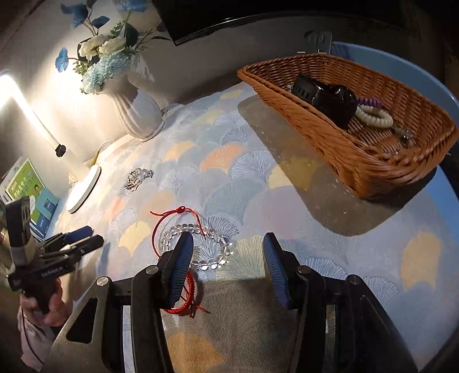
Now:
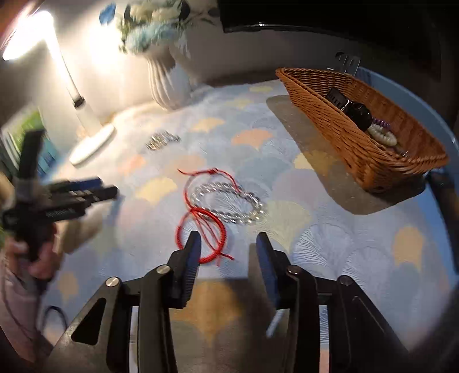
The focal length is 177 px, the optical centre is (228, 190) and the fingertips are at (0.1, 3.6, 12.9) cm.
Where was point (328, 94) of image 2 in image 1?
[293, 86]
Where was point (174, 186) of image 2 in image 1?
[148, 231]
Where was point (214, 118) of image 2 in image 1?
[184, 141]
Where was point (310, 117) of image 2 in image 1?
[284, 115]
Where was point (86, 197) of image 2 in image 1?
[72, 252]
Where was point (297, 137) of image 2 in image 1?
[271, 145]
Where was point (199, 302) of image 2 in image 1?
[179, 351]
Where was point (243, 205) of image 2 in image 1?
[211, 247]
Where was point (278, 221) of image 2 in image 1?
[250, 263]
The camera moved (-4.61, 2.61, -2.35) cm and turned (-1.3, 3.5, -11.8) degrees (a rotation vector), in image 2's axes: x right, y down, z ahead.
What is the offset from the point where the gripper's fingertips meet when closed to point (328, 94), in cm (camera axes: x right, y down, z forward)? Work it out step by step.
Match in image 1: (293, 86)
Lens distortion: too large to triangulate
Depth ≈ 16.3 cm
Right of the camera ≈ 11.9 cm
Down from the camera ≈ -11.5 cm
From the fingertips = (right, down, depth) - fingertips = (11.9, -11.5, 16.3) - (0.1, 3.6, 12.9) = (11.8, -15.1, 3.4) cm
Would the fingertips close on that exact spot? no
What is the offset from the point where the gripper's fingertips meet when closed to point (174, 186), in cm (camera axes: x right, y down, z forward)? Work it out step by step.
Match in image 1: (148, 231)
Lens distortion: too large to triangulate
Depth ≈ 20.1 cm
Right of the camera ≈ -6.4 cm
Down from the camera ≈ -0.5 cm
From the fingertips = (right, down, depth) - fingertips = (-6.4, -0.5, 20.1) - (0.1, 3.6, 12.9) = (-6.5, -4.1, 7.2) cm
Would the fingertips close on that exact spot? no
